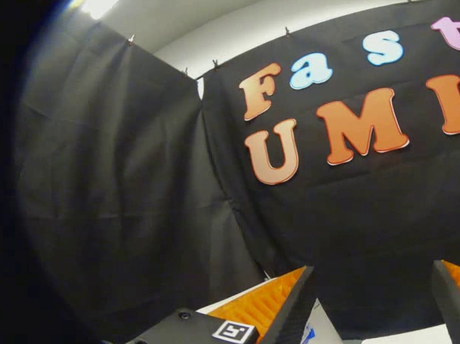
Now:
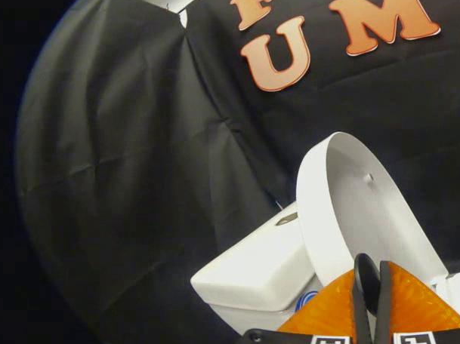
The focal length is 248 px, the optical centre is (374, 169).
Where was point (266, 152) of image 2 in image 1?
[260, 229]
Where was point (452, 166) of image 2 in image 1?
[410, 262]
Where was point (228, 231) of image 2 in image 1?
[221, 286]
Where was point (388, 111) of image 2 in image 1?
[358, 213]
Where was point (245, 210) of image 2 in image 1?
[236, 274]
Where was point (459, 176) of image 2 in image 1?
[416, 270]
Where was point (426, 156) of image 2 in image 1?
[387, 252]
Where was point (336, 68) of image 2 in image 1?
[319, 172]
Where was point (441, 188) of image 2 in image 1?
[400, 279]
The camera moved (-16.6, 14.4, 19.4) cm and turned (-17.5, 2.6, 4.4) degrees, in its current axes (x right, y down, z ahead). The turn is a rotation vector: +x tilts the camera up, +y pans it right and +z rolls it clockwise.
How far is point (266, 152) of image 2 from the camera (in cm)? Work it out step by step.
In image 1: (260, 229)
Lens distortion: too large to triangulate
Depth ≈ 104.2 cm
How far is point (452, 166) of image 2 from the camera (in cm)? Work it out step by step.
In image 1: (410, 262)
Lens distortion: too large to triangulate
Depth ≈ 92.2 cm
